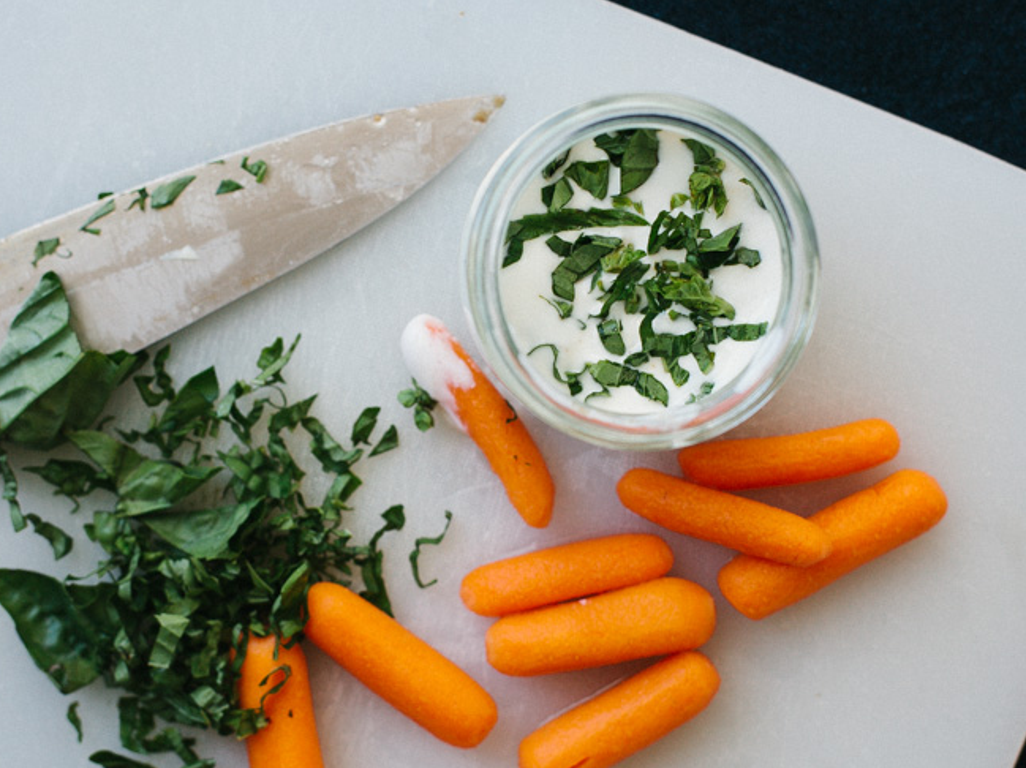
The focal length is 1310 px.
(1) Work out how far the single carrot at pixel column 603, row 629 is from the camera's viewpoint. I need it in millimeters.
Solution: 305 mm
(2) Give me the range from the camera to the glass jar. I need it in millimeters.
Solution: 286 mm
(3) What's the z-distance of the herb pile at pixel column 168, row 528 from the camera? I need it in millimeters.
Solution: 310 mm
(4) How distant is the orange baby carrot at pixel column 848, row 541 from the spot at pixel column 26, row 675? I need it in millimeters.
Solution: 202 mm
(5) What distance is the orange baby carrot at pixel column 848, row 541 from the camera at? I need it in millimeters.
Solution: 308 mm
